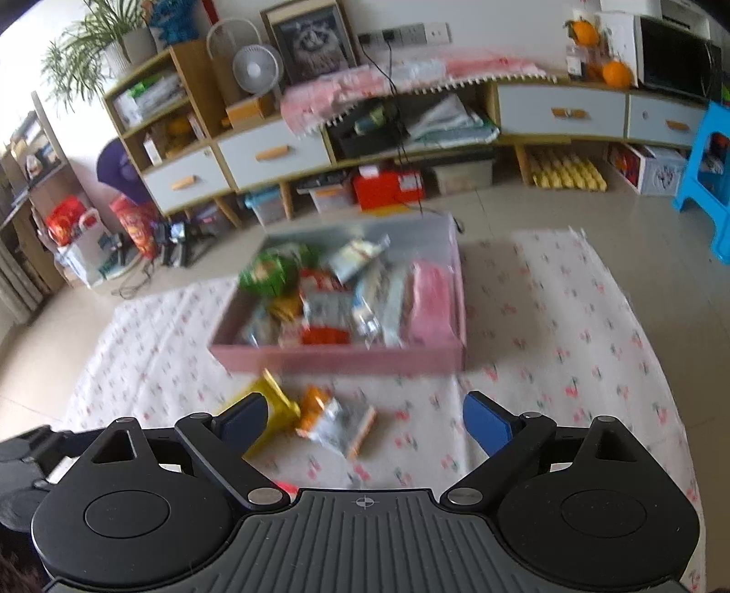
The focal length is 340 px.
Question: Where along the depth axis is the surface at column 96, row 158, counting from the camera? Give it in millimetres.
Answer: 1199 mm.

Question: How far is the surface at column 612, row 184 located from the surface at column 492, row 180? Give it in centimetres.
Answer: 48.7 cm.

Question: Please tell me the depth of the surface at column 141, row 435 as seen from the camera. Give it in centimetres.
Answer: 7.0 cm.

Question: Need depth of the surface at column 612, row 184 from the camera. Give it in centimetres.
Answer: 95.9 cm.

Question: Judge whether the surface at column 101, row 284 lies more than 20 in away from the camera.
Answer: Yes.

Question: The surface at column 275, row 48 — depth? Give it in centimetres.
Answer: 91.8 cm.

